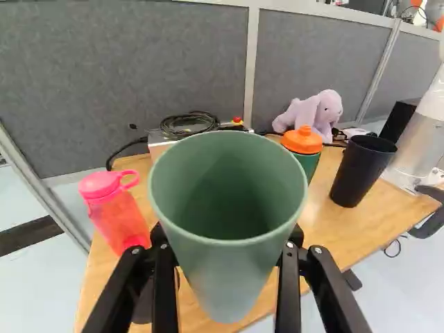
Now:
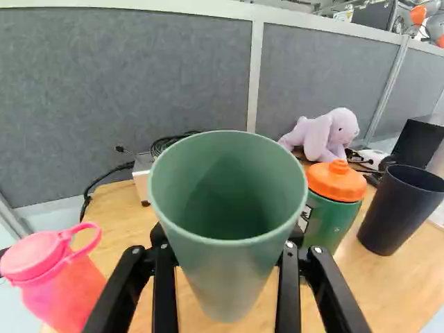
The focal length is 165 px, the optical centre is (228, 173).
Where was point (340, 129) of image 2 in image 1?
[325, 109]
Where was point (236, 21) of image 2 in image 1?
[233, 7]
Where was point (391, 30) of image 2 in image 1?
[385, 14]
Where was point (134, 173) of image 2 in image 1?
[149, 145]
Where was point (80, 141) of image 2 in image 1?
[99, 119]
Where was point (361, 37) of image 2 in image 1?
[353, 21]
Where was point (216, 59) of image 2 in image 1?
[216, 43]
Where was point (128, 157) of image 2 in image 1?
[141, 133]
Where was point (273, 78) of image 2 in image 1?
[269, 61]
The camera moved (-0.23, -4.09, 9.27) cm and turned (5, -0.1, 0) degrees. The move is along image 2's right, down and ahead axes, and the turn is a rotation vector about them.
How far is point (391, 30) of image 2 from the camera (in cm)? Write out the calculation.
Match in image 1: (385, 14)
Lens distortion: too large to triangulate
Depth by eye ≈ 85.3 cm
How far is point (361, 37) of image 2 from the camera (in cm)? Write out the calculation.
Match in image 1: (353, 21)
Lens distortion: too large to triangulate
Depth by eye ≈ 69.2 cm
